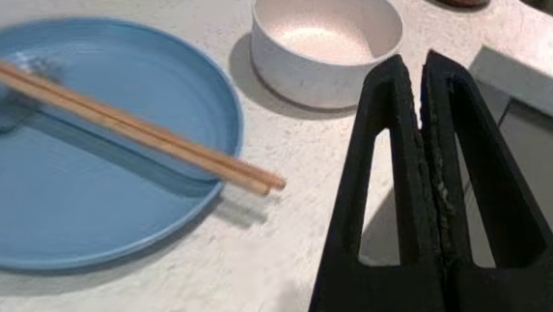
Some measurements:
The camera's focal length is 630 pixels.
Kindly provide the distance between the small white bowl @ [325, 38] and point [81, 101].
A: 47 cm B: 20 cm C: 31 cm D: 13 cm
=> B
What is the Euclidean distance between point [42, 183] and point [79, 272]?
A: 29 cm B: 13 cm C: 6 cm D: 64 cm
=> C
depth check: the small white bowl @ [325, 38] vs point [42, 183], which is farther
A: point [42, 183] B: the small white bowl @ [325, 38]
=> B
